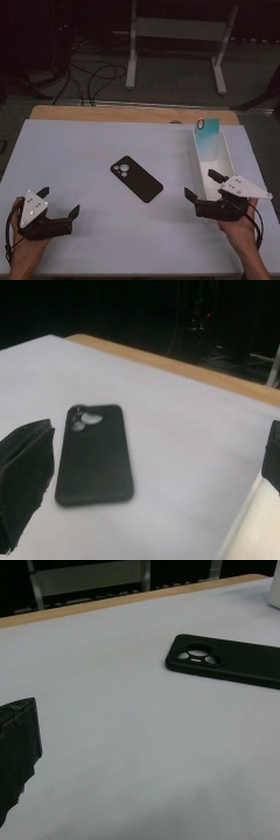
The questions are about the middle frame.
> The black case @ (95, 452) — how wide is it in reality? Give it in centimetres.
Approx. 8 cm.
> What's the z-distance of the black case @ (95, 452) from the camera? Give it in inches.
Approx. 12 in.
